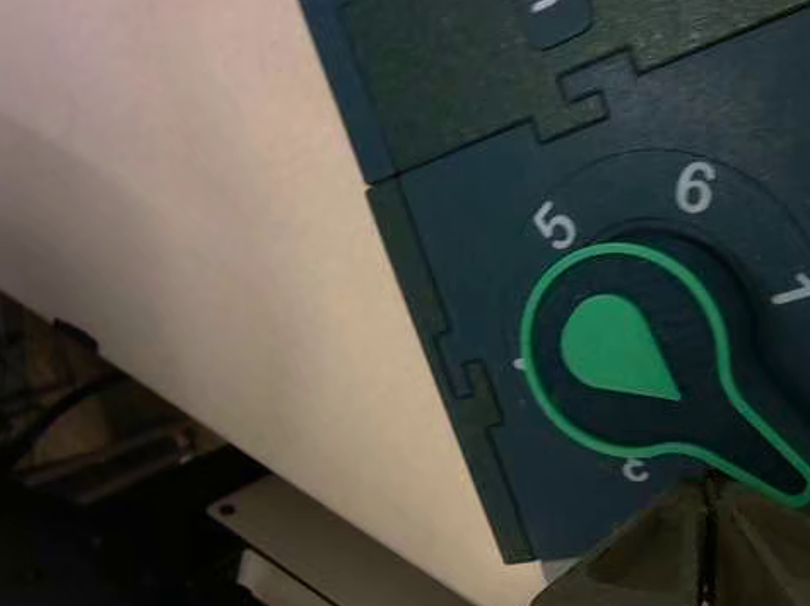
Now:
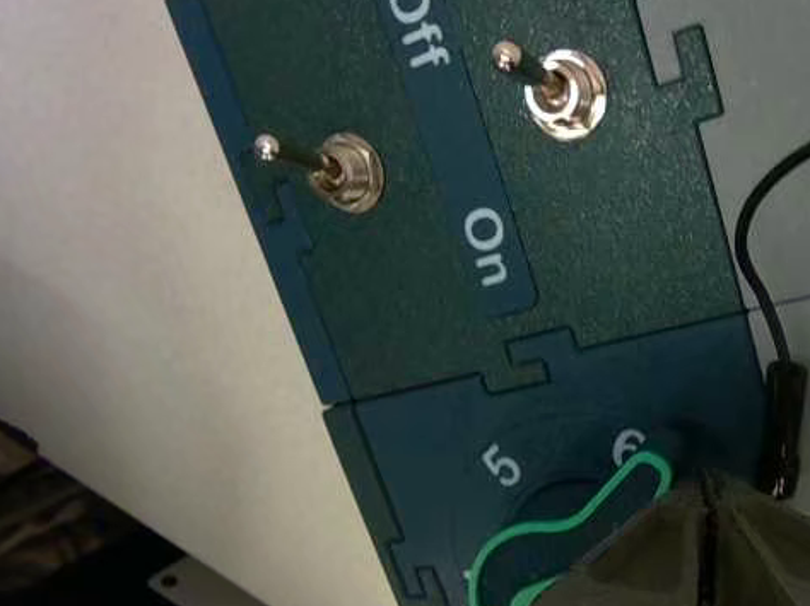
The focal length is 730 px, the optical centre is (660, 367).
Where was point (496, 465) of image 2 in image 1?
[549, 226]
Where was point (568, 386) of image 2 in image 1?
[626, 119]
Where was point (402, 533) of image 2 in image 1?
[449, 322]
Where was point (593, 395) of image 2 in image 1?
[655, 125]
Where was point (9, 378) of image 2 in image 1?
[71, 276]
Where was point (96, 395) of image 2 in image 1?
[152, 287]
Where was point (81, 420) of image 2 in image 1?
[138, 315]
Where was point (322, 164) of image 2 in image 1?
out of view
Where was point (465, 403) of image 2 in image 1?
[515, 156]
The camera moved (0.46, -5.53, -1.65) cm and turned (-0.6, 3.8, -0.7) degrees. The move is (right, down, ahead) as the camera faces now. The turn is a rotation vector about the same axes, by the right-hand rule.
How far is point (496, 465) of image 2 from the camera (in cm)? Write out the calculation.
In image 1: (549, 226)
Lens distortion: small
With the camera's turn undone = (549, 226) rotated by (0.6, -3.8, 0.7) degrees = (500, 215)
Disparity in y = 215 − 465 = -250 px
Pixels from centre = 215 − 367 = -152 px
Depth = (focal length × move down − pixels from centre × move ahead) / disparity = (730 × (-5.53) − (-152) × (-1.65)) / (-250) = (-4036.9 − 250.8) / (-250) = -4287.7 / (-250) = 17.2 cm
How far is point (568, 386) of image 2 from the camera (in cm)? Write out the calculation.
In image 1: (626, 119)
Lens distortion: small
With the camera's turn undone = (626, 119) rotated by (0.6, -3.8, 0.7) degrees = (580, 108)
Disparity in y = 108 − 386 = -278 px
Pixels from centre = 108 − 367 = -259 px
Depth = (focal length × move down − pixels from centre × move ahead) / disparity = (730 × (-5.53) − (-259) × (-1.65)) / (-278) = (-4036.9 − 427.35) / (-278) = -4464.25 / (-278) = 16.1 cm
